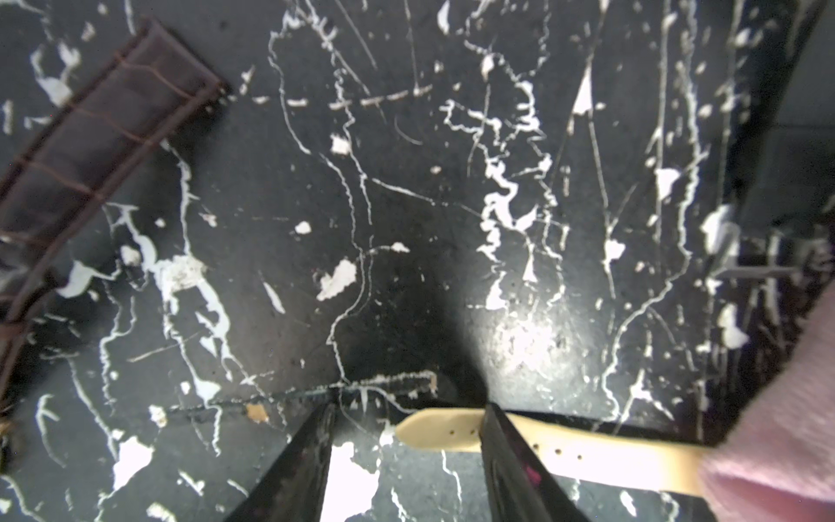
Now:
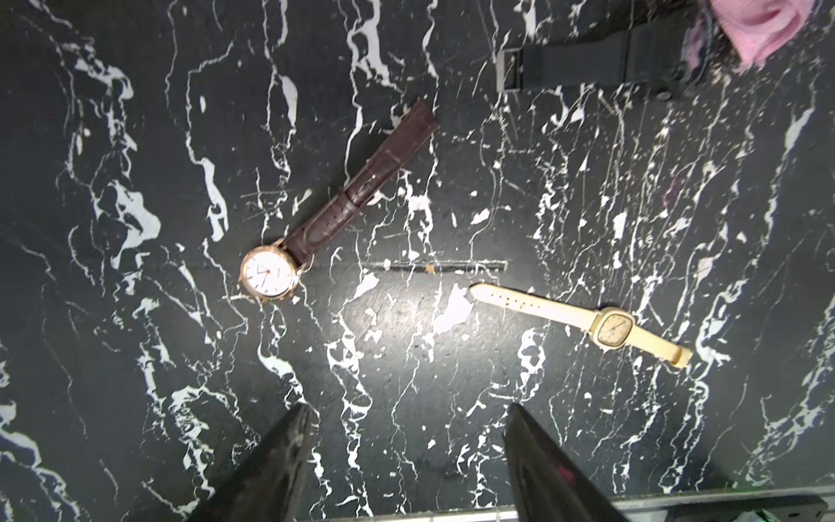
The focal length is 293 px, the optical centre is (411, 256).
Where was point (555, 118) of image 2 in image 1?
out of view
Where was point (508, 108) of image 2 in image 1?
out of view
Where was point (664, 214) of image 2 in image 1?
out of view
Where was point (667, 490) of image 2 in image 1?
out of view
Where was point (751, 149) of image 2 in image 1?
out of view
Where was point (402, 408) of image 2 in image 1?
out of view
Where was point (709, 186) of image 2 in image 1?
out of view
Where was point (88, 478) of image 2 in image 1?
out of view
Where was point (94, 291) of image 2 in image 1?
out of view
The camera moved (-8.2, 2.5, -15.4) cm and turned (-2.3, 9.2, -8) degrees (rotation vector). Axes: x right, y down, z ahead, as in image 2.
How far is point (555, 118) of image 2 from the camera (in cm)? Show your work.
Match in image 1: out of view, so can't triangulate
Depth by eye: about 19.9 cm
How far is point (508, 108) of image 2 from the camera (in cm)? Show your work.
Match in image 1: out of view, so can't triangulate
Depth by eye: about 19.5 cm
